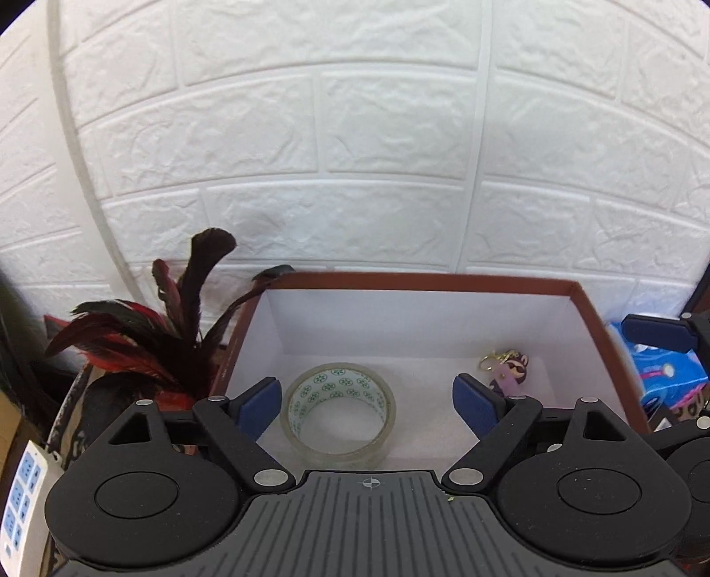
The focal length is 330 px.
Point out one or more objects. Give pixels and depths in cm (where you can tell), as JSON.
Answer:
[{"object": "blue packet", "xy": [660, 373]}, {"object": "white power strip", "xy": [21, 492]}, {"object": "purple monkey keychain", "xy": [510, 371], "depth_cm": 27.4}]

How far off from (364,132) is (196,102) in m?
0.119

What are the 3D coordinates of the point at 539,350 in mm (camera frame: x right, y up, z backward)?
(181, -51, -316)

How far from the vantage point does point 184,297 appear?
0.214 meters

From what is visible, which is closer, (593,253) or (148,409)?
(148,409)

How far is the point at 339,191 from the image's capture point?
0.726 feet

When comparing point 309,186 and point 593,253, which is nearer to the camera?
point 309,186

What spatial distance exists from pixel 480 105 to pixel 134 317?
0.265m

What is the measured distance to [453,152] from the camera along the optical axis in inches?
7.68

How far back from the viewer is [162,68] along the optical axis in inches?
5.90

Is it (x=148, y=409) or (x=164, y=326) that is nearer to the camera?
(x=148, y=409)

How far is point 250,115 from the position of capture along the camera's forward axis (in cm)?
18.1

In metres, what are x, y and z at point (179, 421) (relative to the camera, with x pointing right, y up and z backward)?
(-0.058, -0.037, -0.085)

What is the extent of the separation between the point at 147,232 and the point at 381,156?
21.5 cm

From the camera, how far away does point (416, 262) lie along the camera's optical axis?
260mm

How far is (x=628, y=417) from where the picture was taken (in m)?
0.167

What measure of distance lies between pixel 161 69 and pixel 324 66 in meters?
0.117

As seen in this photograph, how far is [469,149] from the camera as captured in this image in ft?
0.632
